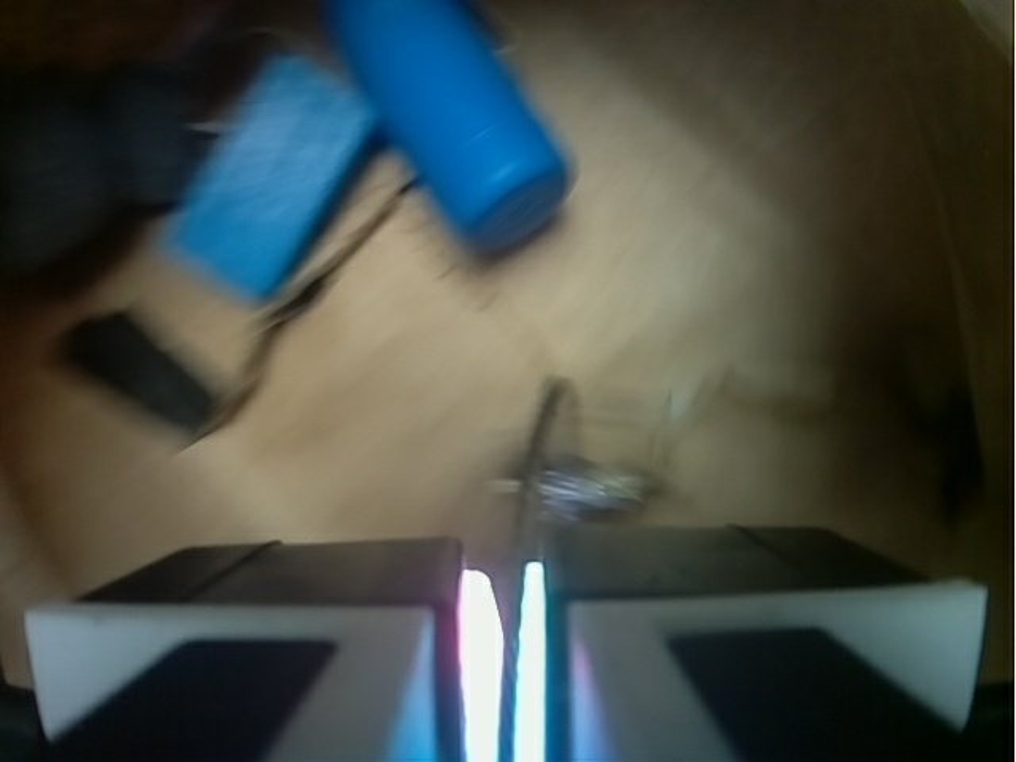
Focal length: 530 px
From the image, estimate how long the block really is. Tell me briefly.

close to 0.062 meters

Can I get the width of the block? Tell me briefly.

0.034 meters or so.

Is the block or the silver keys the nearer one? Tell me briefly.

Closer: the block

